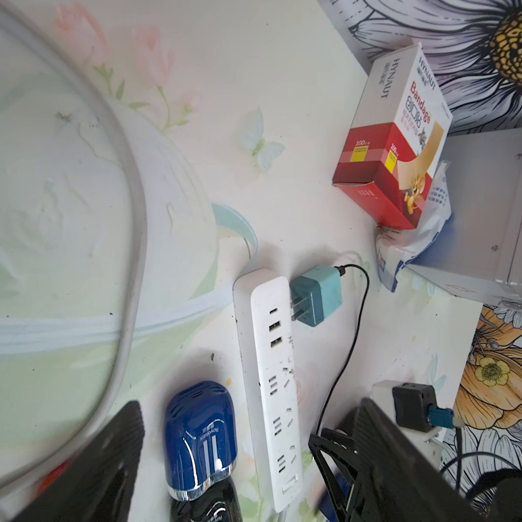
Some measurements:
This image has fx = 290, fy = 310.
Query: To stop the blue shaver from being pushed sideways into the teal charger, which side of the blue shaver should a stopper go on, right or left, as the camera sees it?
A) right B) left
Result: A
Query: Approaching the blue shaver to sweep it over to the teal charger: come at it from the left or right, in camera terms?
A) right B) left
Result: B
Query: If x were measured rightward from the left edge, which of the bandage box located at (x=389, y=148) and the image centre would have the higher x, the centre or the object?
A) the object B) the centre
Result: A
